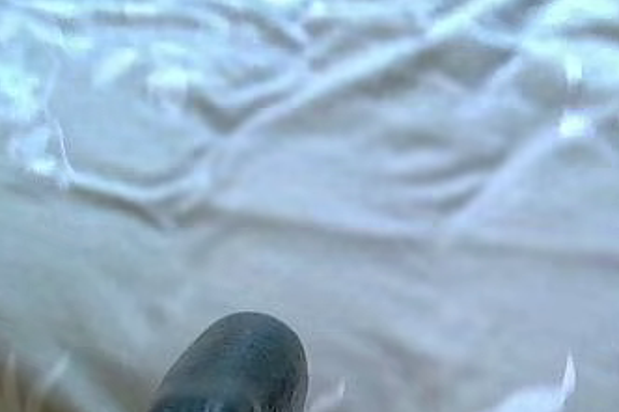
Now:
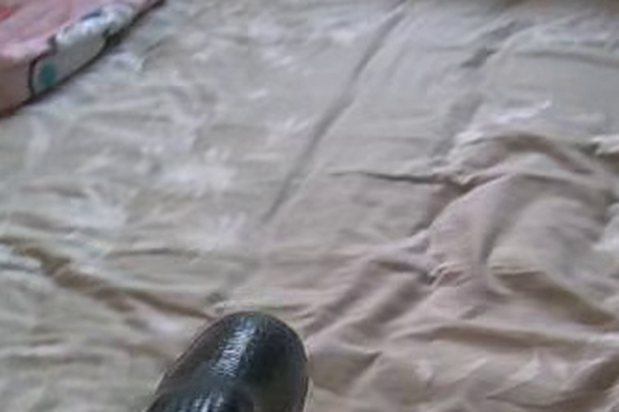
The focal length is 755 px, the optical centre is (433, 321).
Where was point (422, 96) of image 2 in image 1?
out of view
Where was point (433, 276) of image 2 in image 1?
out of view
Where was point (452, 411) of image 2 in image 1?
[603, 122]
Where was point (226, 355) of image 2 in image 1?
on the gripper
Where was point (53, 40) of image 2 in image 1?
out of view
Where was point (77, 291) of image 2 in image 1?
out of view
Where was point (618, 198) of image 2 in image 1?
out of view
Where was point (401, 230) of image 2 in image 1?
out of view
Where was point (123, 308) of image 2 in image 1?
out of view
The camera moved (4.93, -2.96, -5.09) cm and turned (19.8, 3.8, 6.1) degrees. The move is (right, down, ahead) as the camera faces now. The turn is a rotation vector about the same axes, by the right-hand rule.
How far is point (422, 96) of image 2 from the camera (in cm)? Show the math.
Match in image 1: out of view, so can't triangulate
Estimated depth ≈ 81.5 cm
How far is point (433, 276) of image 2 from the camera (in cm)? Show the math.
Match in image 1: out of view, so can't triangulate
Estimated depth ≈ 59.7 cm
